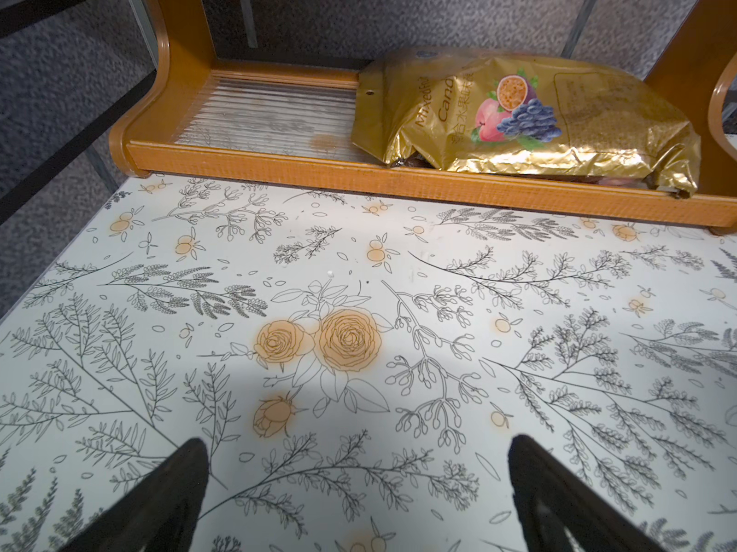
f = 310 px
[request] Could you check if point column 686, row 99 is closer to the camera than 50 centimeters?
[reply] yes
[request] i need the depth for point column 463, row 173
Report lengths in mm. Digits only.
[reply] 238
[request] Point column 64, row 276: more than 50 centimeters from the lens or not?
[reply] no
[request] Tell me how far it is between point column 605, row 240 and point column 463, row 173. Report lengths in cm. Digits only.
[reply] 12.1
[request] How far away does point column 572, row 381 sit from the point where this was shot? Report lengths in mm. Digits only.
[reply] 180
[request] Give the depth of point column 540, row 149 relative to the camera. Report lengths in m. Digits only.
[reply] 0.230
